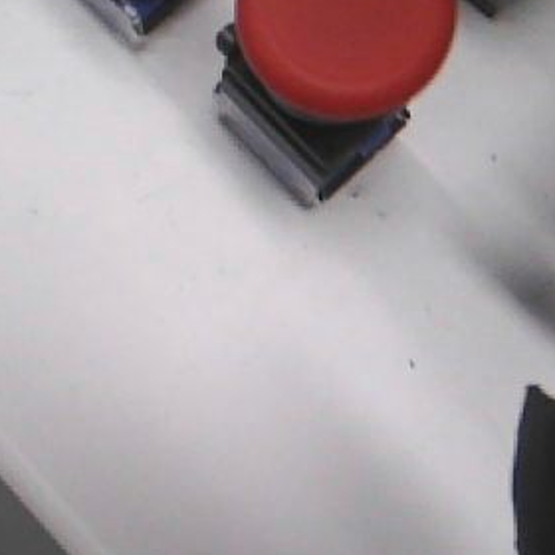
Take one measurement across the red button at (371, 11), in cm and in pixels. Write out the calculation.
Actual size: about 3.8 cm
Edge pixels: (236, 11), (454, 11)
Apparent size = 454 - 236 = 218 px
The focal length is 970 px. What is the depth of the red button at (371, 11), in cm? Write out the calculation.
Depth = focal length * actual size / apparent size = 970 * 3.8 / 218 = 16.9 cm
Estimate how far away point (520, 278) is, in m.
0.233
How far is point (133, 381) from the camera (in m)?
0.231
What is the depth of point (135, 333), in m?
0.233
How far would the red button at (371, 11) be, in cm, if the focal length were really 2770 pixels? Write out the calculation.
Depth = focal length * actual size / apparent size = 2770 * 3.8 / 218 = 48.3 cm
